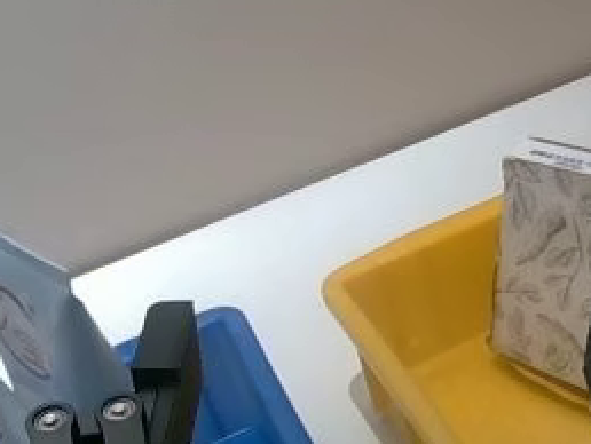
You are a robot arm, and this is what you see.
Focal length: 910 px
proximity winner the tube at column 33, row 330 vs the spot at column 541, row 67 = The tube at column 33, row 330
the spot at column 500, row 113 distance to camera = 66.6 cm
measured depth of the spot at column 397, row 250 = 41.8 cm
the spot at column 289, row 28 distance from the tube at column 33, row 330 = 33.1 cm
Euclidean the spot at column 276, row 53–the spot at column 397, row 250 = 21.0 cm
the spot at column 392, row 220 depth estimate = 57.5 cm
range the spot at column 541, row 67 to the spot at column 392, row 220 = 19.5 cm
